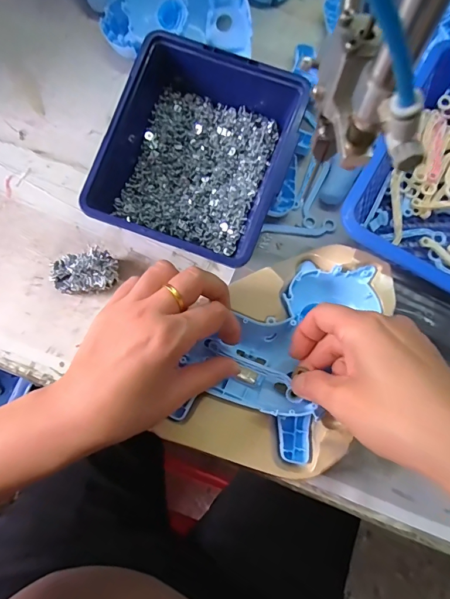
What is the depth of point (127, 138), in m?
0.300
